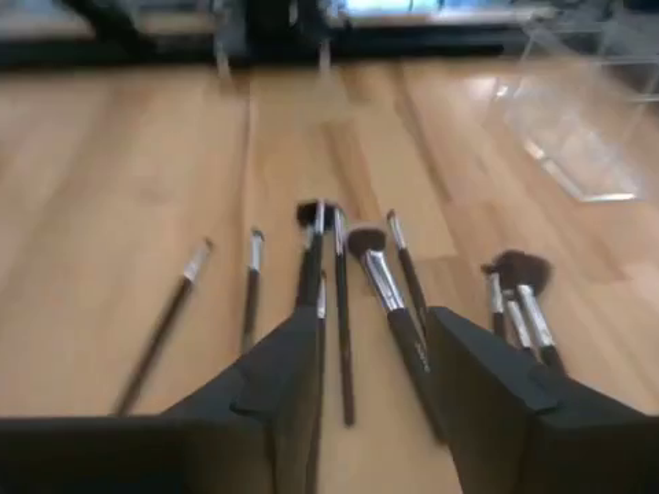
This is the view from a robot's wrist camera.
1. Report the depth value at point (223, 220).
0.297 m
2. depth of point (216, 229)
0.290 m
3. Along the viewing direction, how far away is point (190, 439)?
0.035 m
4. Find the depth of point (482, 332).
0.089 m
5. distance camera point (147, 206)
0.307 m
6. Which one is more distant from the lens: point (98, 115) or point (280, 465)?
point (98, 115)
